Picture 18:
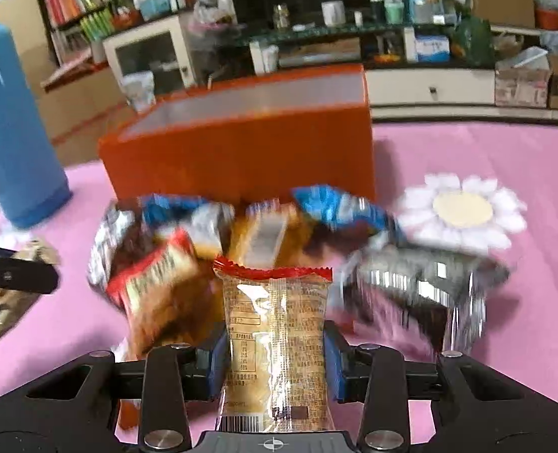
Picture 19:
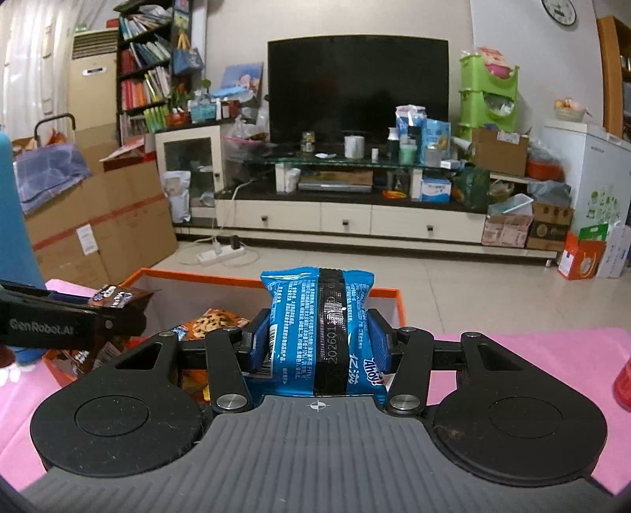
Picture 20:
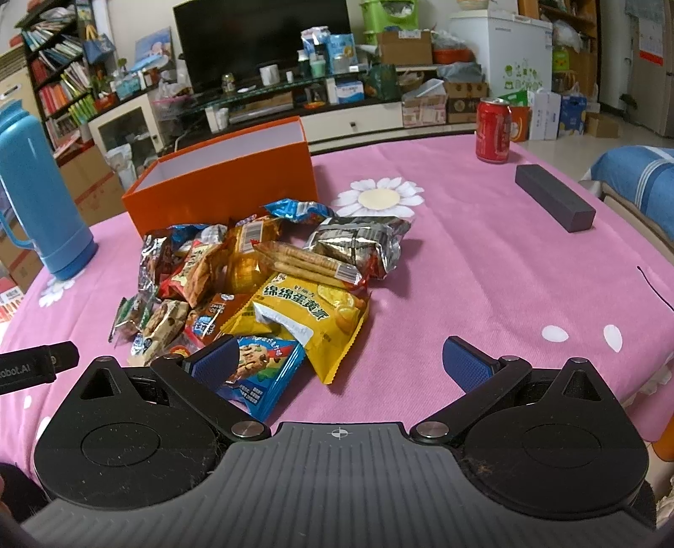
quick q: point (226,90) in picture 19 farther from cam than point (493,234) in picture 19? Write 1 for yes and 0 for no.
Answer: 1
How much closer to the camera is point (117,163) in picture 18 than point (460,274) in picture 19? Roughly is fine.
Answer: 0.9 metres
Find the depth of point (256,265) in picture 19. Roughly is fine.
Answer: Around 1.4 metres
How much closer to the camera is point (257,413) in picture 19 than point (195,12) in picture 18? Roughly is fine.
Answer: 1.6 metres
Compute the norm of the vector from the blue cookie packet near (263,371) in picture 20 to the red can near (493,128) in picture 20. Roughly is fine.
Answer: Around 0.5 metres
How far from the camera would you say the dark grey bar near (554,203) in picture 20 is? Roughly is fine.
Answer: Around 0.4 metres
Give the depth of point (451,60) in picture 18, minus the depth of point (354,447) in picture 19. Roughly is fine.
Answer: 1.3 metres
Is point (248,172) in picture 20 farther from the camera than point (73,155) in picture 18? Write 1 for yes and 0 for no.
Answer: 0
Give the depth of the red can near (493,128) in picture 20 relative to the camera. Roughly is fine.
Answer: Around 0.5 metres
